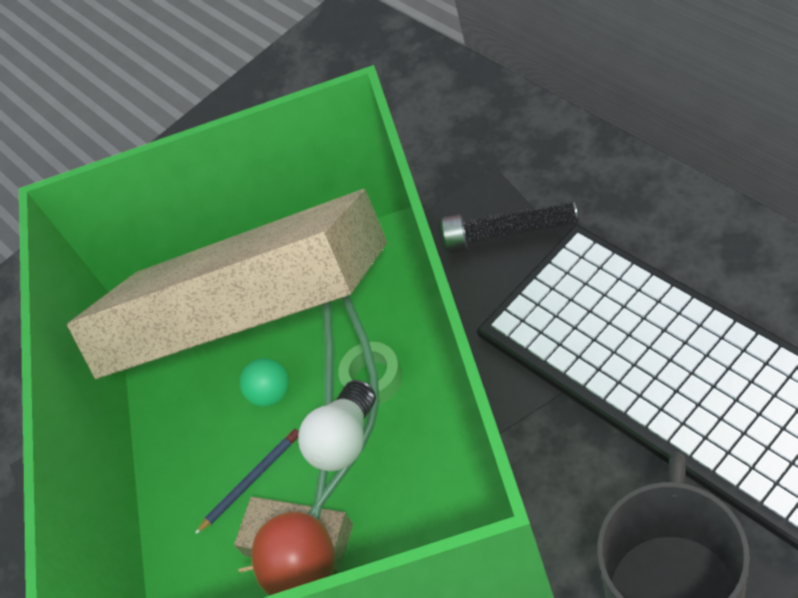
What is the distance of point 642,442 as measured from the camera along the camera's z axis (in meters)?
0.752

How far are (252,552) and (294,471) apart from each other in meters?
0.121

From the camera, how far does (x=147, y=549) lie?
805 mm

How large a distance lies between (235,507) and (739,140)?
64.3cm

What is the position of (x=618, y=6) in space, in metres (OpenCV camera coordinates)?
(0.228, -0.304, 1.067)

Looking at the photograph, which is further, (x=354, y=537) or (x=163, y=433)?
(x=163, y=433)

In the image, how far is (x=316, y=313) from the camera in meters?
0.896

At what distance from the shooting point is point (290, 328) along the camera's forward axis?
0.893 m

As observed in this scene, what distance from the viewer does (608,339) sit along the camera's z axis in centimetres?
79.9

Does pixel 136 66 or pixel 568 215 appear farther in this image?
pixel 136 66

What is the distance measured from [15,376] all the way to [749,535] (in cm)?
64.1

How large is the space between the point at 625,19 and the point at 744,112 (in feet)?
0.514

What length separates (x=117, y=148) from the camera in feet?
6.505

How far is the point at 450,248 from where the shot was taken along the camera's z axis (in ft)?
2.903

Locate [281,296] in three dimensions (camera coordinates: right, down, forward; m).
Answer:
(-0.081, -0.002, 0.711)

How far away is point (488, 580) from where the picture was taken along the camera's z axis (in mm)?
625

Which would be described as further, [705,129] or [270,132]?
[705,129]
